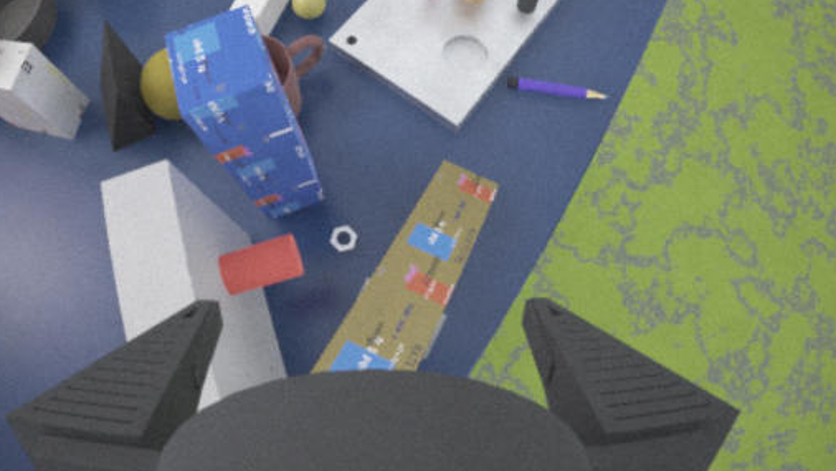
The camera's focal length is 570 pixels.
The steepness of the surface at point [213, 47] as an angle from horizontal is 0 deg.
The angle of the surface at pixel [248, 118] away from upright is 0 deg.
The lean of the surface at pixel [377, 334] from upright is 55 deg.
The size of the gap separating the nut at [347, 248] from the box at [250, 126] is 2.9 cm.
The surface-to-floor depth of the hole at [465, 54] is 0.8 cm.
